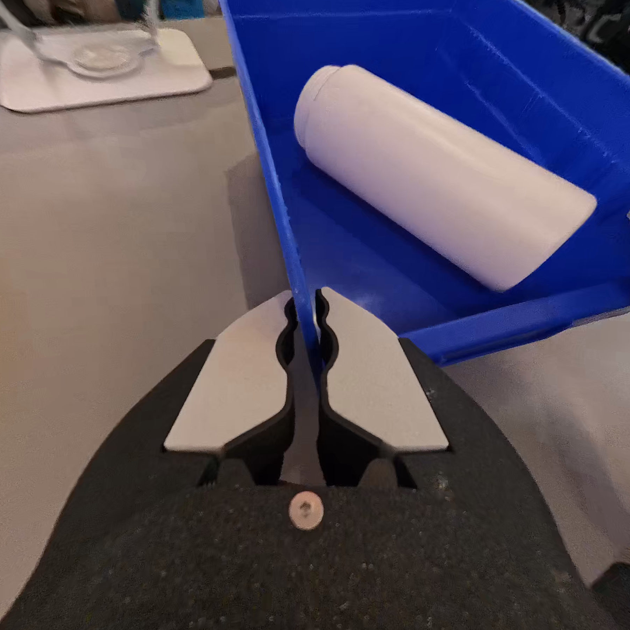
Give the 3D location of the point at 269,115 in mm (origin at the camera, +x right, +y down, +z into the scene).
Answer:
(-46, -198, 277)

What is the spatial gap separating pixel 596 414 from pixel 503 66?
10.55 inches

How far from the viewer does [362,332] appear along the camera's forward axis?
0.10 metres

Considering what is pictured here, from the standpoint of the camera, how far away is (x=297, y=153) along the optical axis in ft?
0.86

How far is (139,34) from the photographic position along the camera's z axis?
37.8 cm

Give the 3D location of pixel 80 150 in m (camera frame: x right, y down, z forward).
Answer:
(-0.237, -0.167, 0.281)

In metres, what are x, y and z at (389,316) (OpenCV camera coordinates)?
(0.052, 0.000, 0.201)

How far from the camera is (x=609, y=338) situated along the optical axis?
24.3cm

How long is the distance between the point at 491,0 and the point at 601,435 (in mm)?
329

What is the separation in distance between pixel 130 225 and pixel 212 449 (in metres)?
0.26

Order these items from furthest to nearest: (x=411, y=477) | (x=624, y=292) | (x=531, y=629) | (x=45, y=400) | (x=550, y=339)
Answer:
(x=550, y=339) > (x=45, y=400) > (x=624, y=292) > (x=411, y=477) > (x=531, y=629)

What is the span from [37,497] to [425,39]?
0.45m

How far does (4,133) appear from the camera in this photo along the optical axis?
27.9 cm

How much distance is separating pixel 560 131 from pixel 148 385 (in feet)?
1.05

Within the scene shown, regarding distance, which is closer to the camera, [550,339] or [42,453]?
[42,453]

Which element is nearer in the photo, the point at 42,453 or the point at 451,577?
the point at 451,577

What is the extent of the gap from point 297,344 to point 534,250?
0.15m

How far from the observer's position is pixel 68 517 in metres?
0.05

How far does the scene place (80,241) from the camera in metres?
0.23

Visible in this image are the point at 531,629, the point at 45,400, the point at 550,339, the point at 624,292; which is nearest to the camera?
the point at 531,629

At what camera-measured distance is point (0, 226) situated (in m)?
0.23

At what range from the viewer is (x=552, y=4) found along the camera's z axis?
261.5cm
